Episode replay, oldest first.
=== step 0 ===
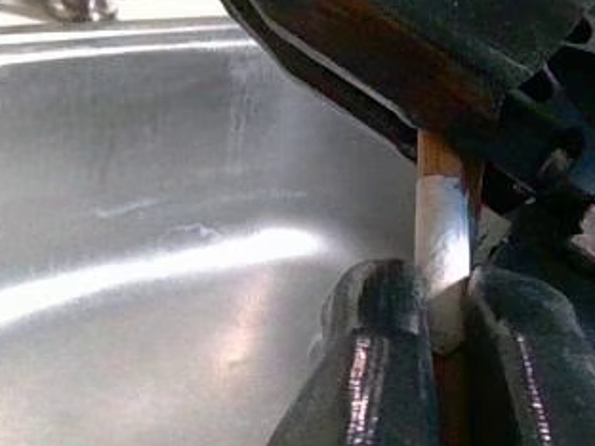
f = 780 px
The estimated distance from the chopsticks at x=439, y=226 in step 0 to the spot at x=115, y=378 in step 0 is 43.2 centimetres.
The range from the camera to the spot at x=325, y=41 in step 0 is 10.3 centimetres.
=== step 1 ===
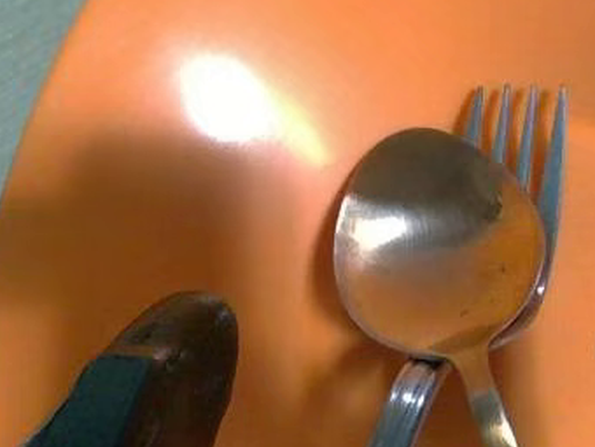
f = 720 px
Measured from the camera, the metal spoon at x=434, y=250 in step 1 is 13.6 centimetres away.
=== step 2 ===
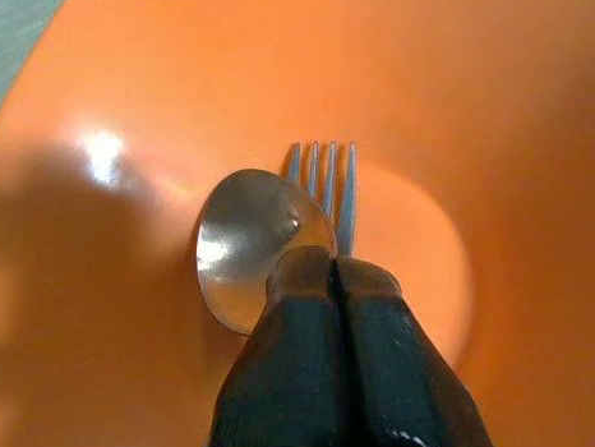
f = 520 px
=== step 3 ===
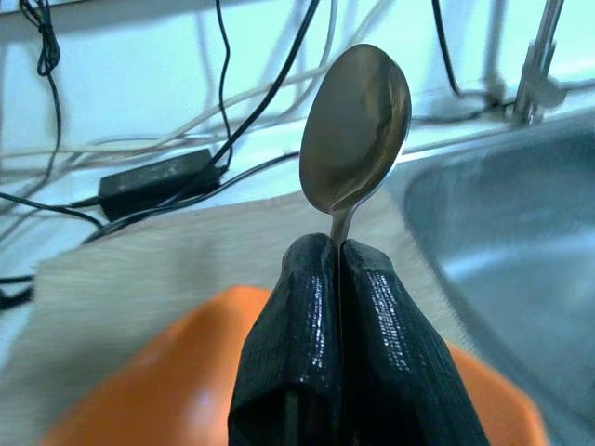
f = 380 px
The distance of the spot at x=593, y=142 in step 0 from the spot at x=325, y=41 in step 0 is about 3.8 centimetres.
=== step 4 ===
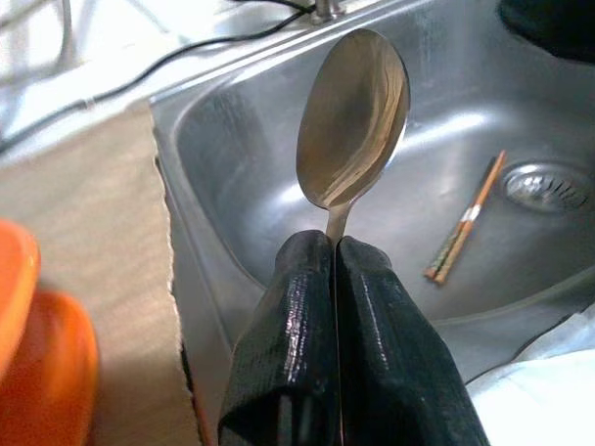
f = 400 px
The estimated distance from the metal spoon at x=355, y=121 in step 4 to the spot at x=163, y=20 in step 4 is 42.0 centimetres.
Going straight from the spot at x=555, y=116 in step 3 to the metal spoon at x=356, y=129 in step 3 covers 47.4 centimetres.
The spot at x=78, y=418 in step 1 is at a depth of 6.8 centimetres.
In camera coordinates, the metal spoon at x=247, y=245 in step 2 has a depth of 15.6 centimetres.
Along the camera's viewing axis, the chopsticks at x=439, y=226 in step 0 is 9.9 centimetres out.
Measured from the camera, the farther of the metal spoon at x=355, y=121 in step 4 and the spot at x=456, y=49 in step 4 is the spot at x=456, y=49 in step 4.
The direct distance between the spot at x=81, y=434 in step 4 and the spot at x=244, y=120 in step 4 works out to 34.3 centimetres.
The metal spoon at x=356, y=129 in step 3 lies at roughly 12.2 centimetres from the camera.
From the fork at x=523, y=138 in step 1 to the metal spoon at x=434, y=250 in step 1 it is 3.3 centimetres.
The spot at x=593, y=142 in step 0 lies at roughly 9.9 centimetres from the camera.
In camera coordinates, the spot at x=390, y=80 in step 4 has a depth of 11.6 centimetres.
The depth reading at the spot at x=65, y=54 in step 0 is 47.8 centimetres.
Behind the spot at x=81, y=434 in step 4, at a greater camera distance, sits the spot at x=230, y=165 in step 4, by 28.4 centimetres.
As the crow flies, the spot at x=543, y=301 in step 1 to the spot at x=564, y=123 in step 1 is 3.8 centimetres.
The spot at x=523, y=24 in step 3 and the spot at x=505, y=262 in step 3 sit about 30.6 centimetres from each other.
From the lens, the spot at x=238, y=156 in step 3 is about 46.9 centimetres away.
